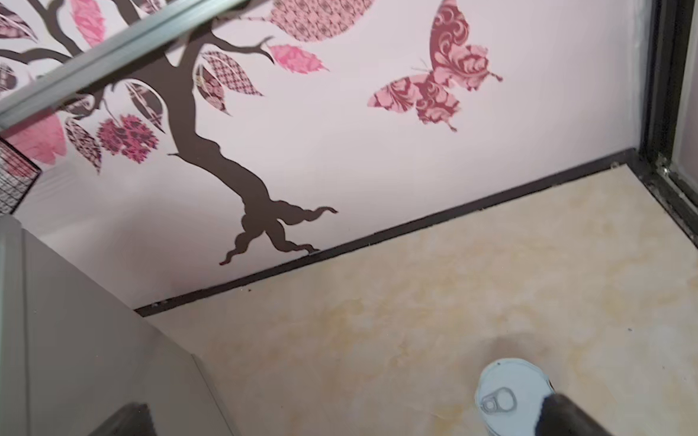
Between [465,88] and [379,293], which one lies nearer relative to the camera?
[465,88]

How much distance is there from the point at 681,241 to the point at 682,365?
14.6 cm

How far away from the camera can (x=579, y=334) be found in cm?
46.3

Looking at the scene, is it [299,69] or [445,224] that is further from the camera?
[445,224]

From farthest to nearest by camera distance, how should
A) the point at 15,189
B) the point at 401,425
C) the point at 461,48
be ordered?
1. the point at 15,189
2. the point at 461,48
3. the point at 401,425

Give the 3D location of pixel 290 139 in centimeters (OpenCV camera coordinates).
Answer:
(-9.1, -11.4, 60.6)

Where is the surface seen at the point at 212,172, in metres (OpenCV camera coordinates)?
(-0.223, -0.071, 0.641)

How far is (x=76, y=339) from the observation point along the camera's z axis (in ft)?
1.209

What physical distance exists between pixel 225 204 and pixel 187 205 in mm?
64

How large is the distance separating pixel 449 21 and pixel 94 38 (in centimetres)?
45.2

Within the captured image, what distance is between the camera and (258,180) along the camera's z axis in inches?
25.75

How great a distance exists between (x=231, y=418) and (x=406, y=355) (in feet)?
0.862

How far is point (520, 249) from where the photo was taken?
55.9 centimetres

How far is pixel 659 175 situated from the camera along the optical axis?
56.6cm

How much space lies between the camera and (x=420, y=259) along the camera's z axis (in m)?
0.618

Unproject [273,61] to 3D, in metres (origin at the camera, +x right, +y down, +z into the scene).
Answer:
(-0.103, -0.198, 0.523)

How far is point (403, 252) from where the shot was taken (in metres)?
0.640

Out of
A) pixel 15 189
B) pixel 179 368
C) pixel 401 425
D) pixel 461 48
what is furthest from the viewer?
pixel 15 189

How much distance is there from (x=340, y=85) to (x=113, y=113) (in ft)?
1.078

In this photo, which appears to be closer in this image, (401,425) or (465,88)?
(401,425)

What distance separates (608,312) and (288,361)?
0.421 metres

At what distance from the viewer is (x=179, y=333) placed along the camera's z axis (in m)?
0.731

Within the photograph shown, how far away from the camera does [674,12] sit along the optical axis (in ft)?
1.504
